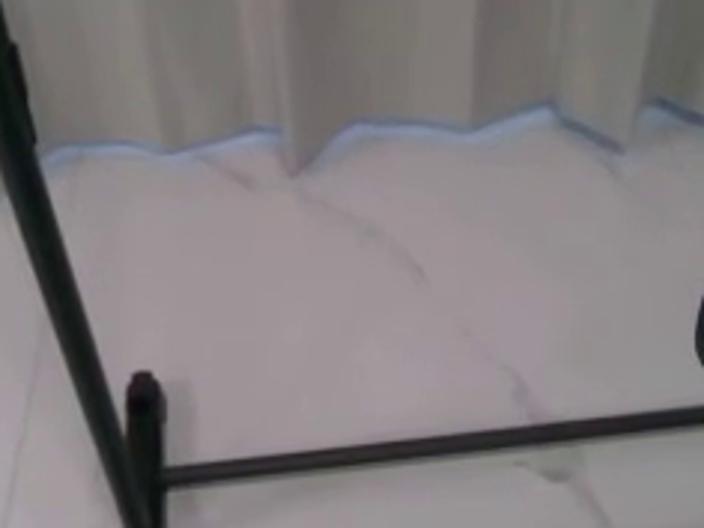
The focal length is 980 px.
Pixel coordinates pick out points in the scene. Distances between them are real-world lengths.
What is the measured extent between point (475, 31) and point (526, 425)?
21.24 inches

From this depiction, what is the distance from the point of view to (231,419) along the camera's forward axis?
0.99 metres

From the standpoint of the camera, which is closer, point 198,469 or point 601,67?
point 198,469

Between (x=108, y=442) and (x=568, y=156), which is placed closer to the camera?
(x=108, y=442)

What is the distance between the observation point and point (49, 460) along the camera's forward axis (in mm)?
948

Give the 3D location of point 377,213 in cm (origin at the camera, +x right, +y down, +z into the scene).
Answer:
(2.9, -6.3, 124.1)

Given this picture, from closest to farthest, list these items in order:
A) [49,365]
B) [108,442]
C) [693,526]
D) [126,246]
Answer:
[108,442]
[693,526]
[49,365]
[126,246]

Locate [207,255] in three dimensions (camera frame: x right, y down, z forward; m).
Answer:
(-0.181, -0.010, 1.186)

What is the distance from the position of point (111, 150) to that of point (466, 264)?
21.17 inches

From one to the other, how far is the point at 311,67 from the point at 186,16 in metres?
0.17

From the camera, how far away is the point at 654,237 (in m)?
1.20

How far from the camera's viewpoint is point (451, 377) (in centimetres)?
103.3

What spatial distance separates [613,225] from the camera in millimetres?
1219

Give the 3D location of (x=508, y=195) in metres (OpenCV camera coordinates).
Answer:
(0.197, -0.086, 1.268)

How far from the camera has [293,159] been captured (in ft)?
4.24

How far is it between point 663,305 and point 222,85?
62.9cm

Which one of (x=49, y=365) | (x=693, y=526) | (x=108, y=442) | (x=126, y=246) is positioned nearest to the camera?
(x=108, y=442)

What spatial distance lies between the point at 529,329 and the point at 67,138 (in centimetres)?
69.6

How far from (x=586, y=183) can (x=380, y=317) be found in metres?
0.36

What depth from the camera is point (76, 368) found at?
633mm

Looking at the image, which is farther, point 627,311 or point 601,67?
point 601,67

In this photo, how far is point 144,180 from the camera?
1305 millimetres

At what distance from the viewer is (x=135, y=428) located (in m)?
0.93
